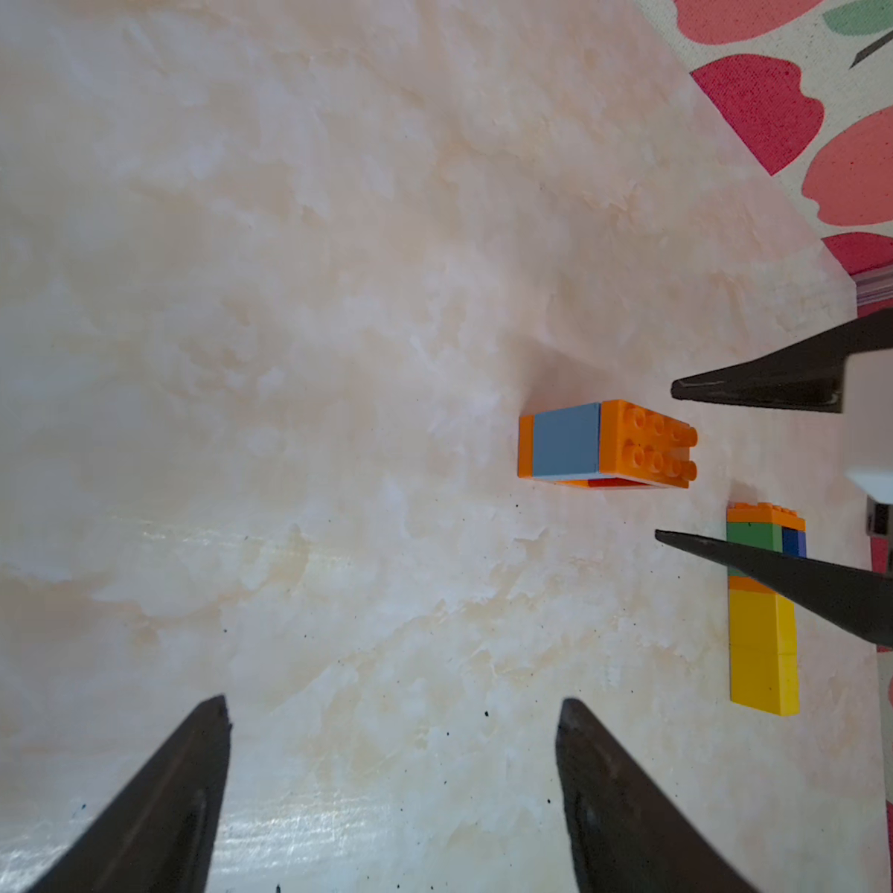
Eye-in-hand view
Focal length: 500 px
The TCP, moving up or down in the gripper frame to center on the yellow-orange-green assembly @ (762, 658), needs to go 20.9cm down.
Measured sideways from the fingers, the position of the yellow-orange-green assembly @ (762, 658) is 26.8cm to the right.
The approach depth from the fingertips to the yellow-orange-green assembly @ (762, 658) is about 19.2cm.
